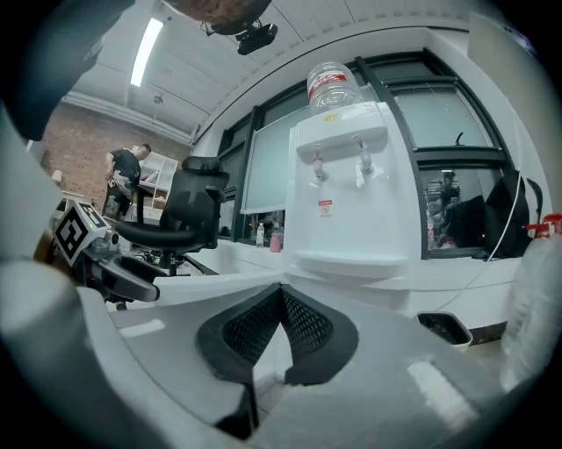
Estimate the distance from the camera to the surface at (291,153).
A. 70 centimeters
B. 36 centimeters
=> B
Out of the surface at (177,203) and the dispenser at (351,192), which is closer in?
A. the surface at (177,203)
B. the dispenser at (351,192)
=> B
How far into the scene is the surface at (166,250), counting from the camera?
A. 72 centimeters
B. 48 centimeters
=> B
Find how much deeper the surface at (243,160) is than the surface at (391,231) in this image.
A. 135 centimeters
B. 89 centimeters
=> A
I need the actual distance from the dispenser at (351,192) to the surface at (166,250), not the on-screen one.
A. 72 centimeters
B. 50 centimeters
=> A
Can you tell how far the surface at (230,119) is from the camera?
A. 314 centimeters
B. 197 centimeters
=> B
Report the depth value at the surface at (319,254).
A. 27 centimeters
B. 12 centimeters
C. 6 centimeters
D. 3 centimeters
=> A
If you stretched a string from the surface at (319,254) straight to the surface at (391,231), how long would it be?
A. 5 centimeters
B. 9 centimeters
C. 15 centimeters
=> C
